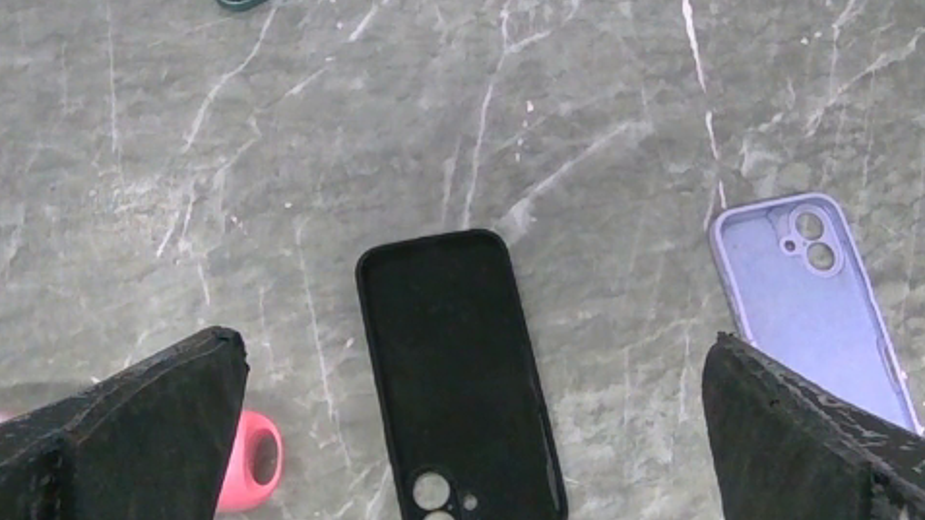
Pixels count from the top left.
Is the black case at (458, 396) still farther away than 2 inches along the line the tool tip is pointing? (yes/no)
yes

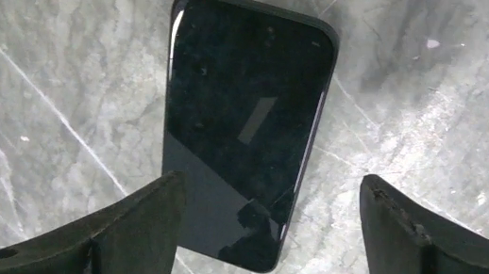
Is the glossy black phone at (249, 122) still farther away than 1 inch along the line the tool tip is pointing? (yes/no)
yes

